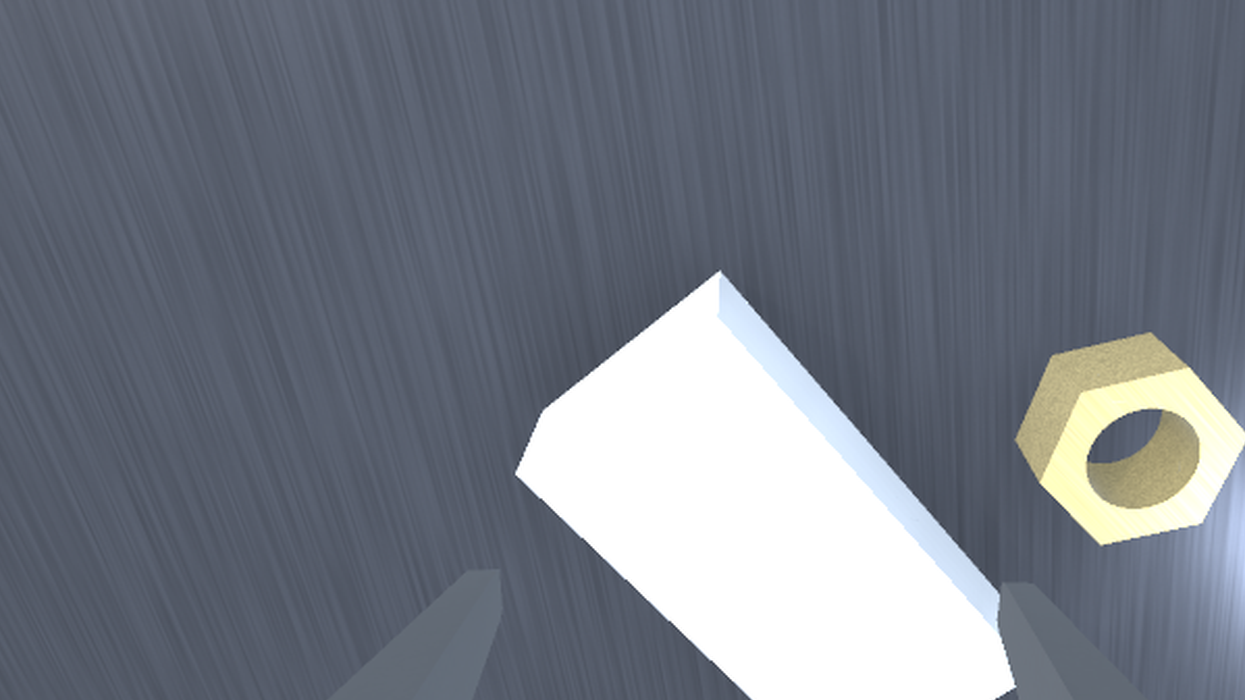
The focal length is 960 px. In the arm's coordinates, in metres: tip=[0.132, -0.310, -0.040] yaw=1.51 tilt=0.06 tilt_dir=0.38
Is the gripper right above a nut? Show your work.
Nut: pixel (1146, 476)
Spot straight below the gripper: (747, 432)
Error right in the image ≈ 0.091 m
Error up in the image ≈ -0.019 m
Image right, in the arm's axes = (cos(yaw), sin(yaw)) = (cos(1.51), sin(1.51)) = (0.061, 0.998)
Image up, in the arm's axes = (-sin(yaw), cos(yaw)) = (-0.998, 0.061)
Move = error right · image right + error up · image up = 0.091 · (0.061, 0.998) + (-0.019) · (-0.998, 0.061) = (0.025, 0.090) m
Goal = tip + move = (0.132, -0.310) + (0.025, 0.090) = (0.157, -0.220) m
Distance to move = √(0.025² + 0.090²) = 0.093 m
Lined up (within 0.02 m)? 0.093 ≥ 0.02, so no
